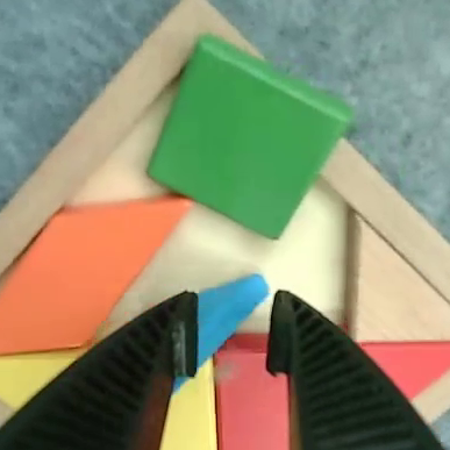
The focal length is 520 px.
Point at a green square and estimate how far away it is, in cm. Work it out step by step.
Location: (247, 134)
Edge pixels: (173, 102), (317, 176)
Apparent size = sqrt((317 - 173)**2 + (176 - 102)**2) = 162 px
Physical size ~ 3.6 cm
Depth = focal length * physical size / apparent size = 520 * 3.6 / 162 = 11.6 cm
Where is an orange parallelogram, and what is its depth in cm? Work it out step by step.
Location: (78, 275)
Edge pixels: (30, 245), (112, 308)
Apparent size = sqrt((112 - 30)**2 + (308 - 245)**2) = 103 px
Physical size ~ 2.5 cm
Depth = focal length * physical size / apparent size = 520 * 2.5 / 103 = 12.6 cm
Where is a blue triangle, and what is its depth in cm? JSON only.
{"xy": [227, 305], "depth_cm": 12.7}
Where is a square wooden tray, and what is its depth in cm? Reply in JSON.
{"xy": [83, 134], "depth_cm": 12.2}
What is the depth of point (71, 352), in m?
0.138
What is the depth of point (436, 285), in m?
0.131
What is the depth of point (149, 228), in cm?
12.8
